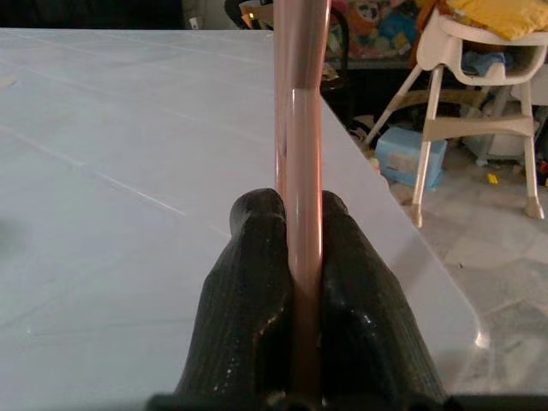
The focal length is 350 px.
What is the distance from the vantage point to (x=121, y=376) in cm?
13.6

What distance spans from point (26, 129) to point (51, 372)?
267 millimetres

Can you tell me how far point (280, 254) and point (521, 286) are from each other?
4.419ft

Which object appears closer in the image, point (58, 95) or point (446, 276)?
point (446, 276)

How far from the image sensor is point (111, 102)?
383mm

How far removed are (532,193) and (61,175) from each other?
5.511 feet

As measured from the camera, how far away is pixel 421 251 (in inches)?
7.63

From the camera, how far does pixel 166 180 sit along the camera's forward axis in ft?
0.822

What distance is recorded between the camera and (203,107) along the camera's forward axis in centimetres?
37.3

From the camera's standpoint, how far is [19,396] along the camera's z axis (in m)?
0.129

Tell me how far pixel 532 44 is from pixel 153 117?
48.38 inches

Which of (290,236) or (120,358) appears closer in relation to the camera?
(290,236)

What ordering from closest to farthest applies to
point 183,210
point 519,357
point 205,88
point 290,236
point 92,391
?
point 290,236
point 92,391
point 183,210
point 205,88
point 519,357

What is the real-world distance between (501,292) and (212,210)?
119.5cm

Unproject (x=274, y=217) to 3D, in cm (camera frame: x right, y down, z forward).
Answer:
(0.0, 0.3, 7.6)

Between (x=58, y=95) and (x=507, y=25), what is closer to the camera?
(x=58, y=95)

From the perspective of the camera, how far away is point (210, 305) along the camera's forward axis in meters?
0.059

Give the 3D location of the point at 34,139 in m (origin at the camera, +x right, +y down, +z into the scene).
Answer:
(-0.208, -0.055, 0.302)

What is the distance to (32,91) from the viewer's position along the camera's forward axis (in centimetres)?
41.0

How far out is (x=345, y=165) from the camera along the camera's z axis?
27.7 cm

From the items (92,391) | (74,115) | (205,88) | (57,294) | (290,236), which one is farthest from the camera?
(205,88)

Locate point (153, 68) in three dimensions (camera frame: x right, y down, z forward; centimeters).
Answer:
(-17.4, -19.3, 50.1)

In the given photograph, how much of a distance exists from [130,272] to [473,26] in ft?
4.305
